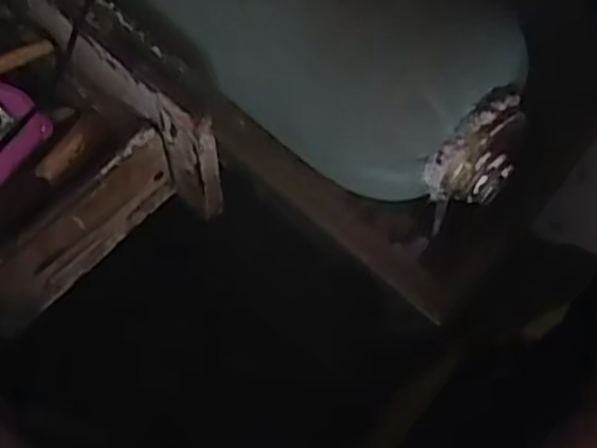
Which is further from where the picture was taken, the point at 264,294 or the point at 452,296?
the point at 264,294

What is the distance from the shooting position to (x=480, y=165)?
42.9cm

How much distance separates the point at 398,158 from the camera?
0.427 metres

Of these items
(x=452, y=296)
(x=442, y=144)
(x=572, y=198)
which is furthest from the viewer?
(x=572, y=198)

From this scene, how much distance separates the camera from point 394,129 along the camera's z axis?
1.398ft

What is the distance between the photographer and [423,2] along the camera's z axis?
1.558 ft

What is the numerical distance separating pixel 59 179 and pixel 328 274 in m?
0.672

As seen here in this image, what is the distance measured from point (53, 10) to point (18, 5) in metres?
0.042

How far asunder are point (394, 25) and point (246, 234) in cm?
65.6

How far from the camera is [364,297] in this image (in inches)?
43.87

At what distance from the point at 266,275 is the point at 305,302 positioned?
7.1 cm

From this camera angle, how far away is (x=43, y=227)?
0.441 metres

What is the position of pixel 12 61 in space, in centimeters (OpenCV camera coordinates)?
(-18.5, -10.5, 48.8)

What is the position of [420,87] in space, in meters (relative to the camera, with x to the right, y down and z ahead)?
(0.068, -0.077, 0.435)

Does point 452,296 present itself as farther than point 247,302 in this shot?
No

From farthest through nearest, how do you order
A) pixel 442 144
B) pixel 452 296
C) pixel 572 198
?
pixel 572 198
pixel 452 296
pixel 442 144

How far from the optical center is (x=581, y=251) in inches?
44.16

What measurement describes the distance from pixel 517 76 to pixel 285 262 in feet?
2.209

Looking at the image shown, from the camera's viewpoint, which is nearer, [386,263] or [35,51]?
[35,51]

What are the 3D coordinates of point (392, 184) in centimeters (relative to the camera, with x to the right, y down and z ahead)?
(5.3, -2.2, 44.2)

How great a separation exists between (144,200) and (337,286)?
62.4 cm

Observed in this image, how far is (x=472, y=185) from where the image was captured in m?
0.435

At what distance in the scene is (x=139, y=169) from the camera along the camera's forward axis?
474 millimetres
